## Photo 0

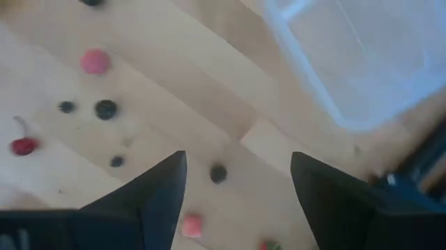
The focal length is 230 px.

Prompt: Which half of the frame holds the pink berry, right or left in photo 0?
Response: left

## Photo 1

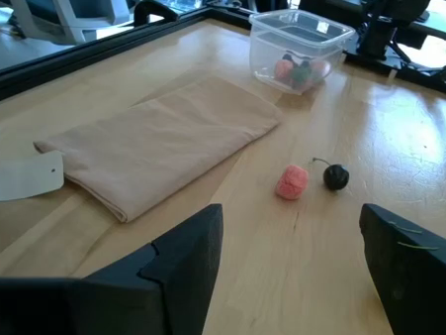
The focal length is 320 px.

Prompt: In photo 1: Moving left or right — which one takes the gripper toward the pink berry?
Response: right

